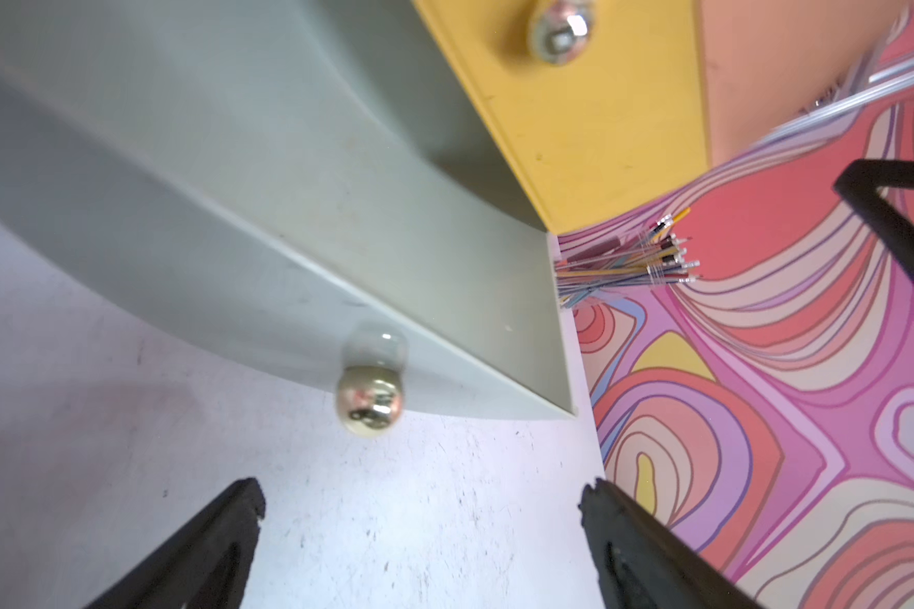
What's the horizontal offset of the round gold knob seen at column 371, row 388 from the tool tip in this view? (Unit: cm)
Left 1.5 centimetres

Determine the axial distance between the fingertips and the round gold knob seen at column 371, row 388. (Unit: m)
About 0.023 metres

